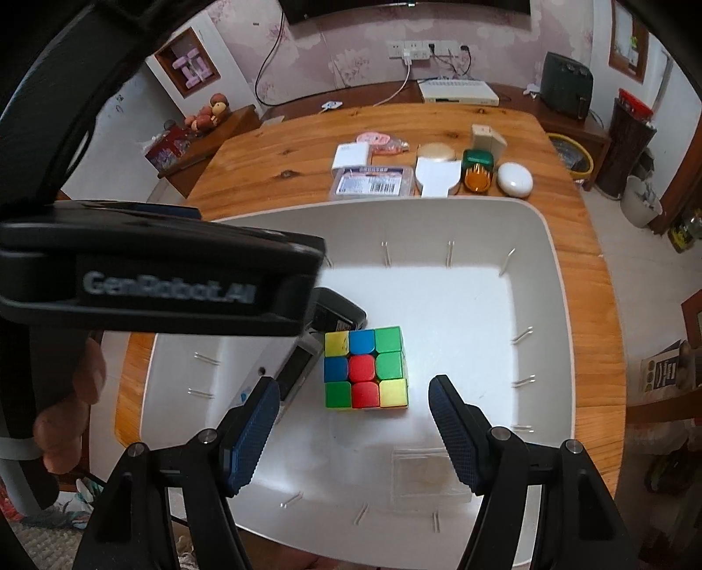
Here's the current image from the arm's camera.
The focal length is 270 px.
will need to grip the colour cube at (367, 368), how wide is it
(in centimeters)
5.4 cm
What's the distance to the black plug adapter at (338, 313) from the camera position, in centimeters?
21.6 cm
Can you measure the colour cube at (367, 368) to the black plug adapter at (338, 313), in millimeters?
60 mm
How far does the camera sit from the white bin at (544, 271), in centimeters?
15.4 cm
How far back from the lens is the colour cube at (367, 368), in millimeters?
173 mm
